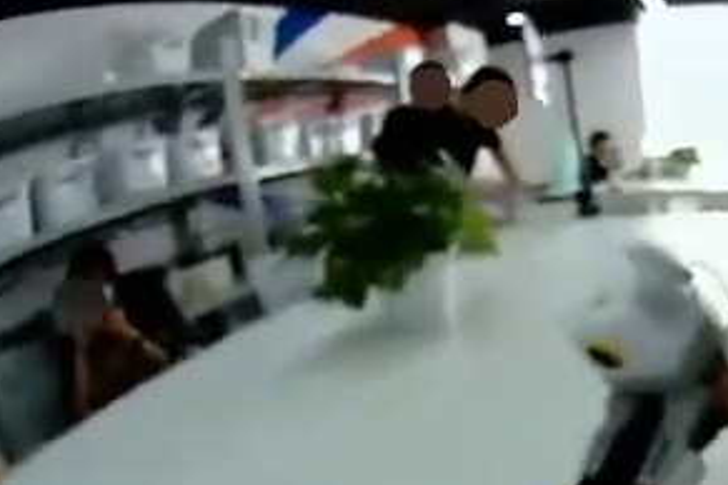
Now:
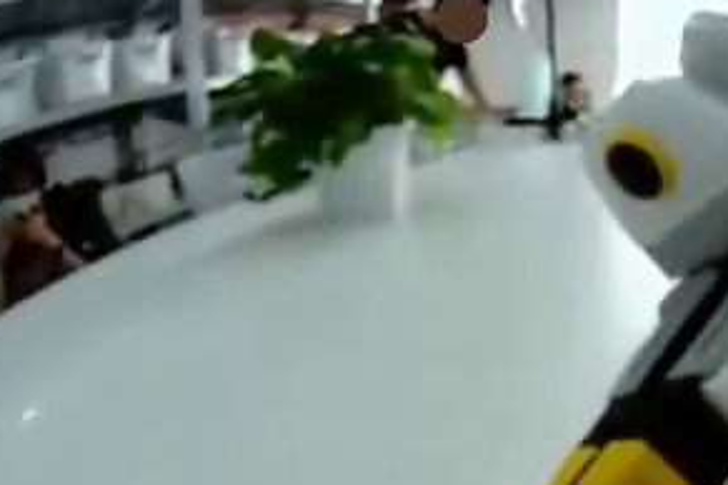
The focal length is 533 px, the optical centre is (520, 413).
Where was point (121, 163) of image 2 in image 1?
[180, 248]
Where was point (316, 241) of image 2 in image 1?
[386, 356]
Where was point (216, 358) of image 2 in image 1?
[332, 469]
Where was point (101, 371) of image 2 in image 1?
[238, 474]
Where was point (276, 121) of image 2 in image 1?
[341, 251]
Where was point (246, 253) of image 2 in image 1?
[329, 366]
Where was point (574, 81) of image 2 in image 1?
[603, 139]
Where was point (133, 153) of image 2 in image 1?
[191, 237]
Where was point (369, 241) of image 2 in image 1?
[429, 358]
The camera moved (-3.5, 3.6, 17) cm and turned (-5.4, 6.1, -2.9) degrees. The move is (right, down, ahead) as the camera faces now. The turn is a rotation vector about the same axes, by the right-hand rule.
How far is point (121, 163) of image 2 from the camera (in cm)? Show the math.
Match in image 1: (180, 248)
Lens distortion: too large to triangulate
Depth by eye ≈ 184.6 cm
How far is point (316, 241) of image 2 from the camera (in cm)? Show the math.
Match in image 1: (386, 356)
Lens distortion: too large to triangulate
Depth by eye ≈ 59.6 cm
